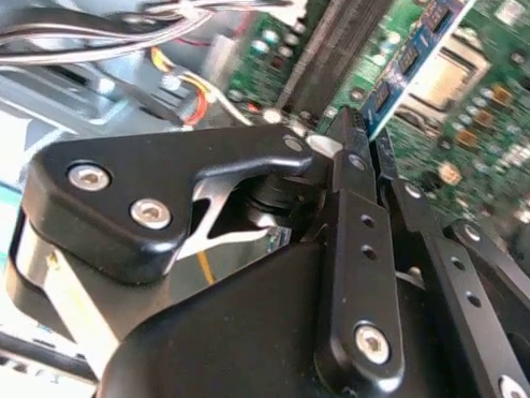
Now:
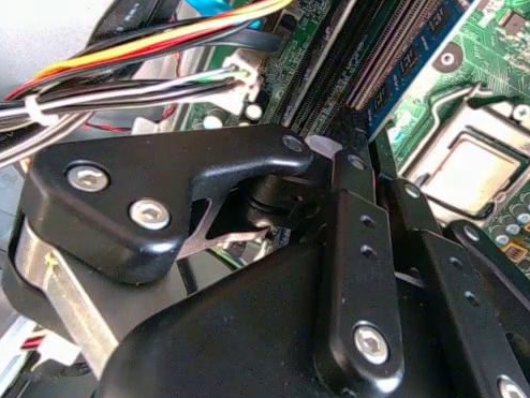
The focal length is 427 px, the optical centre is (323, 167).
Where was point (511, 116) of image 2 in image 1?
[463, 37]
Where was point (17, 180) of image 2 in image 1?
[146, 67]
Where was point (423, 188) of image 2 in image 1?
[405, 87]
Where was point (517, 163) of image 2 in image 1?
[468, 70]
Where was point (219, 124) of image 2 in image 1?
[274, 37]
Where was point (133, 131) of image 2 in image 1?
[214, 44]
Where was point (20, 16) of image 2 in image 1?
out of view
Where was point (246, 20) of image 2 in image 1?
out of view
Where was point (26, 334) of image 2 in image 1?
hidden
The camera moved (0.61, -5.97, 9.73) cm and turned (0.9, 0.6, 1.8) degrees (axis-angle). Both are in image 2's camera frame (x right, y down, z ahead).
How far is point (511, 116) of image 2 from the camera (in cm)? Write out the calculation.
In image 1: (463, 37)
Lens distortion: small
Without the rotation = (463, 37) rotated by (-0.9, -0.6, -1.8) degrees = (453, 40)
Shift in y = 40 − 116 = -76 px
Pixels from centre = 40 − 167 = -127 px
Depth = (focal length × move down − pixels from centre × move ahead) / shift = (427 × (-5.97) − (-127) × 9.73) / (-76) = (-2549.19 − (-1235.71)) / (-76) = -1313.48 / (-76) = 17.3 cm
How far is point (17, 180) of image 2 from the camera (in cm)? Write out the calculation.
In image 1: (146, 67)
Lens distortion: small
Without the rotation = (146, 67) rotated by (-0.9, -0.6, -1.8) degrees = (138, 79)
Shift in x = 138 − 17 = 121 px
Pixels from centre = 138 − 323 = -185 px
Depth = (focal length × move right − pixels from centre × move ahead) / shift = (427 × 0.61 − (-185) × 9.73) / 121 = (260.47 − (-1800.05)) / 121 = 2060.52 / 121 = 17.0 cm
